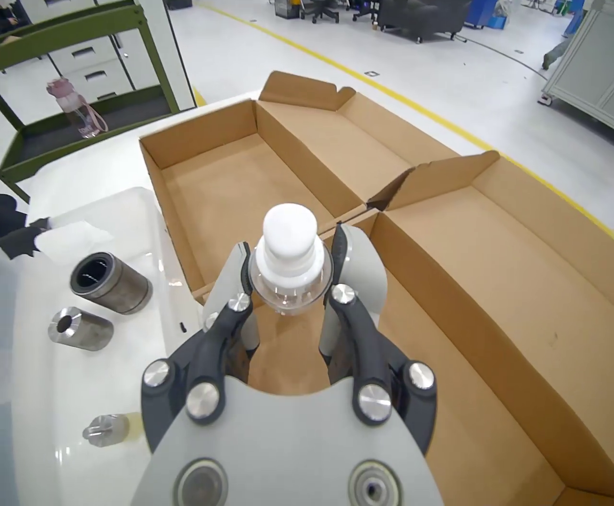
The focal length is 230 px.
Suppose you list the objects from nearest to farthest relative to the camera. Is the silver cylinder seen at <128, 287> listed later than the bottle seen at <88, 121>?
no

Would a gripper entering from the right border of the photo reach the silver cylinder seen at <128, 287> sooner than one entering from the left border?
no

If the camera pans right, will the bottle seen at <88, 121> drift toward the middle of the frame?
no

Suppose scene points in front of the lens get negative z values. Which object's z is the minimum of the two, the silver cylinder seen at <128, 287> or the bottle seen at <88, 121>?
the bottle

